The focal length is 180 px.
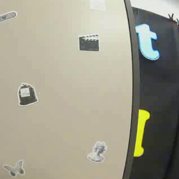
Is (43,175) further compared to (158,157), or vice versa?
(158,157)

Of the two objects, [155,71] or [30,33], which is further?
[155,71]

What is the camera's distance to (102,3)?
1.348ft

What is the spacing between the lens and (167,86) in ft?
3.66

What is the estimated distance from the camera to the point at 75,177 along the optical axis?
0.35 meters

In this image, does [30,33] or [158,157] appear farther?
[158,157]

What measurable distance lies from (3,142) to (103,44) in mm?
324

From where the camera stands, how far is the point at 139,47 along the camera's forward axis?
1083 mm

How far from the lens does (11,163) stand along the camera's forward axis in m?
0.34

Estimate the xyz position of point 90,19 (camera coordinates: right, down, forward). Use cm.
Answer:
(0.9, -18.5, 39.9)

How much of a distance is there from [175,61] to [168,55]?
6.8 centimetres

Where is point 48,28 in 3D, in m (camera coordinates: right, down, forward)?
(-0.083, -0.157, 0.383)

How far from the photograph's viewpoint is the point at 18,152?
13.45 inches

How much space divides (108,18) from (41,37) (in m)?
0.17

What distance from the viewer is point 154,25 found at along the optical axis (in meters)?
1.17

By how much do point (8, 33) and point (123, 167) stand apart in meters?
0.42

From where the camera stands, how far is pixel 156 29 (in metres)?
1.17
